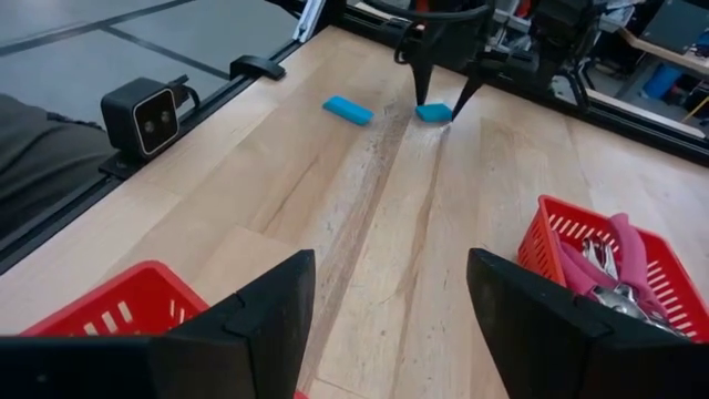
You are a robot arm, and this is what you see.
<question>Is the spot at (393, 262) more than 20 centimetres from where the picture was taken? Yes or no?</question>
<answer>yes</answer>
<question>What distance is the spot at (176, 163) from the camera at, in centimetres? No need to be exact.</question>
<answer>approx. 29 centimetres</answer>
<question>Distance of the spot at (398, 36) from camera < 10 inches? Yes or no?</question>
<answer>no</answer>
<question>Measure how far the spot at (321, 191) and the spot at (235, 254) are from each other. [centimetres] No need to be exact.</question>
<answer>approx. 10 centimetres</answer>
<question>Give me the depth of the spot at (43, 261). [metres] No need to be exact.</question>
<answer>approx. 0.21 metres</answer>
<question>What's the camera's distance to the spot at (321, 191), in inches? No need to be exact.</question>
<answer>approx. 12 inches</answer>
